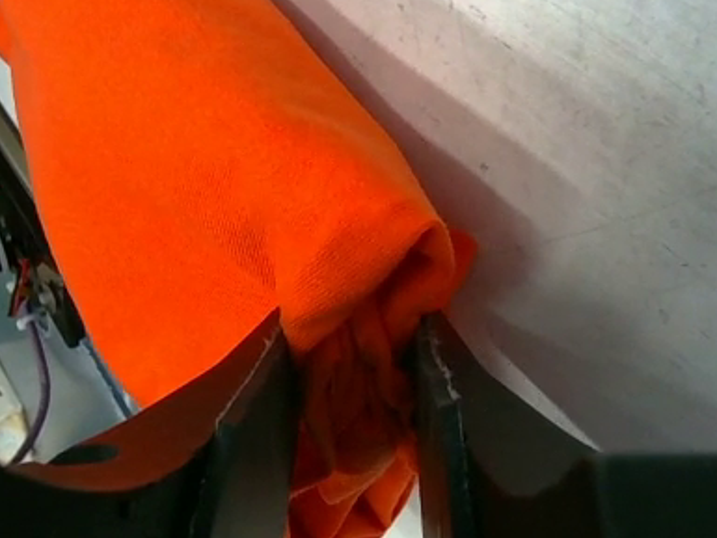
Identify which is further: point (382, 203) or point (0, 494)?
point (382, 203)

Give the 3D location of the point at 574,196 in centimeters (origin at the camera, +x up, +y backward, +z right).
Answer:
(1.2, -12.1, 3.6)

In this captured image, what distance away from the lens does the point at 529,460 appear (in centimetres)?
7.3

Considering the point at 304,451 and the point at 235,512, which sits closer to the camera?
the point at 235,512

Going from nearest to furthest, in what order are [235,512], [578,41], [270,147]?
[235,512] < [578,41] < [270,147]

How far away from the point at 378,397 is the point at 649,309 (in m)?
0.052

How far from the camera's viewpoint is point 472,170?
0.138 metres

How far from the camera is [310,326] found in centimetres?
12.9

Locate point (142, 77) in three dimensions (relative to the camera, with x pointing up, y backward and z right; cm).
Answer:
(4.0, -15.1, -4.4)

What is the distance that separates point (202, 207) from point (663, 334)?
0.296ft

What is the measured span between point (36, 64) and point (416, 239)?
107 millimetres

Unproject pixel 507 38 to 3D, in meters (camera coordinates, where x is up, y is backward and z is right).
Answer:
(0.039, -0.121, 0.025)

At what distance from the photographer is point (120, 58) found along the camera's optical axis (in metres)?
0.154

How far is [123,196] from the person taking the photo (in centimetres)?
16.4

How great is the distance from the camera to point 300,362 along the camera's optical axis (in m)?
0.130

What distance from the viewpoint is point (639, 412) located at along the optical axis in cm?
12.5

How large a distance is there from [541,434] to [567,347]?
0.180 ft

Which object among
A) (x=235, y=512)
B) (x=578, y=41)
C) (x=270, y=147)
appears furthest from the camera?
(x=270, y=147)

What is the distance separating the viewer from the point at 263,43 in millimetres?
148

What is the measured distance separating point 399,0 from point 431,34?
10mm

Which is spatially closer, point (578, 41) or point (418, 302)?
point (578, 41)

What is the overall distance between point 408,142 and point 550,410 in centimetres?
6.1

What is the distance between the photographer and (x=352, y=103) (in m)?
0.145
